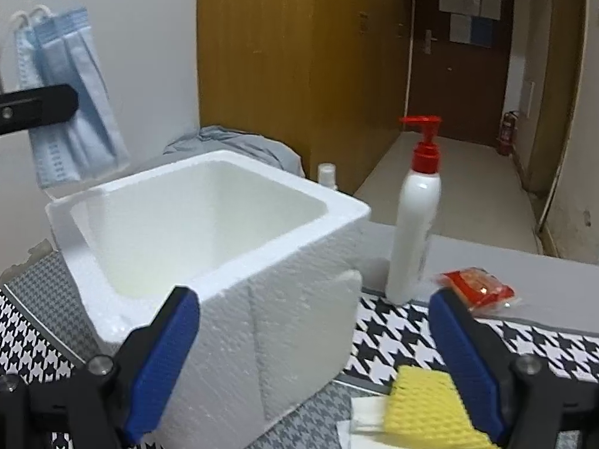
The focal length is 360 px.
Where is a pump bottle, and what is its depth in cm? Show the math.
Pixel: (416, 213)
Opposite edges: (397, 208), (437, 212)
Size in pixels = sqrt((437 - 397)^2 + (212 - 208)^2) = 40 px
True size: about 3.8 cm
Depth = focal length * true size / size in pixels = 360 * 3.8 / 40 = 34.2 cm
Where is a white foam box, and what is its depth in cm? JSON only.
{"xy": [225, 284], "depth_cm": 15.7}
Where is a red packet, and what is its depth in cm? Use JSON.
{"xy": [480, 290], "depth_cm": 35.3}
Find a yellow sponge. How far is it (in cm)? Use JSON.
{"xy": [424, 407], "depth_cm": 21.8}
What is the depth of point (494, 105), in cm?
326.9
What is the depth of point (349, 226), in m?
0.21
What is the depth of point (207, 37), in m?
1.46
